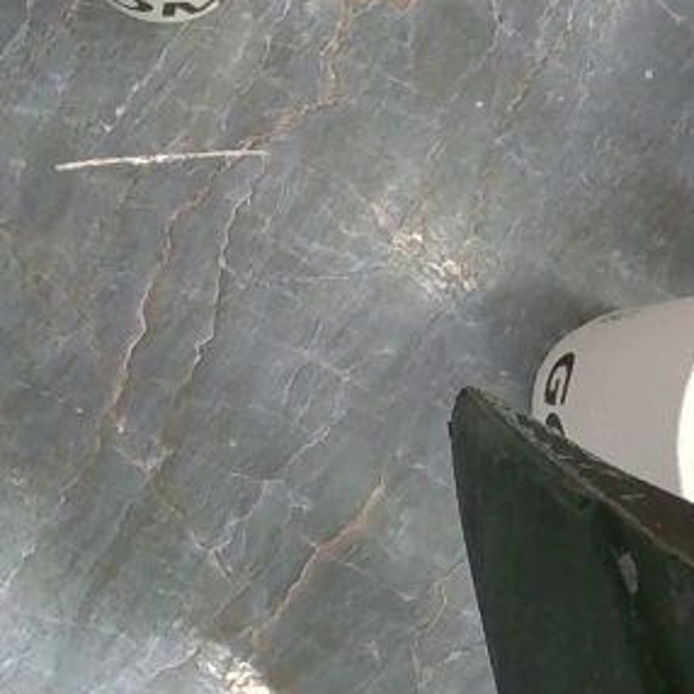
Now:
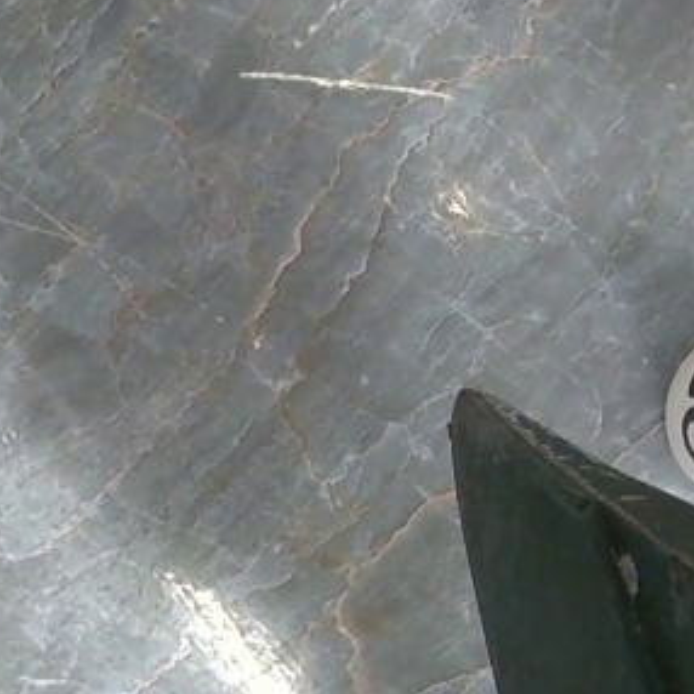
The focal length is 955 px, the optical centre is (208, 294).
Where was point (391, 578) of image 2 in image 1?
[295, 633]
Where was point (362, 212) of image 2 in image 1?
[200, 280]
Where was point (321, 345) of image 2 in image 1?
[183, 417]
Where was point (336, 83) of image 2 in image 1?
[152, 159]
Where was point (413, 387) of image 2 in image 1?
[282, 441]
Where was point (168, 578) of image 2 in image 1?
[73, 675]
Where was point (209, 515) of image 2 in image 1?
[104, 605]
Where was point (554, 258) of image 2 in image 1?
[396, 290]
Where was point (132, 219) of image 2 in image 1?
out of view
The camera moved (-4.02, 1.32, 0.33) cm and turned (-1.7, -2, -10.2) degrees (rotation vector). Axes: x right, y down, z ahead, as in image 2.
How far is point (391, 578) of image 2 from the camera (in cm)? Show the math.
Match in image 1: (295, 633)
Lens distortion: small
Corrected for the turn = (295, 633) rotated by (1.7, 2, 10.2) degrees = (269, 615)
Disparity in x = 269 - 391 = -122 px
Pixels from centre = 269 - 208 = 61 px
Depth = (focal length * move right - pixels from centre * move ahead) / disparity = (955 * (-4.02) - 61 * 0.33) / (-122) = (-3839.1 - 20.13) / (-122) = -3859.23 / (-122) = 31.6 cm
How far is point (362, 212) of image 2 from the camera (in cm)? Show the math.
Match in image 1: (200, 280)
Lens distortion: small
Corrected for the turn = (200, 280) rotated by (1.7, 2, 10.2) degrees = (238, 254)
Disparity in x = 238 - 362 = -124 px
Pixels from centre = 238 - 208 = 30 px
Depth = (focal length * move right - pixels from centre * move ahead) / disparity = (955 * (-4.02) - 30 * 0.33) / (-124) = (-3839.1 - 9.9) / (-124) = -3849 / (-124) = 31.0 cm
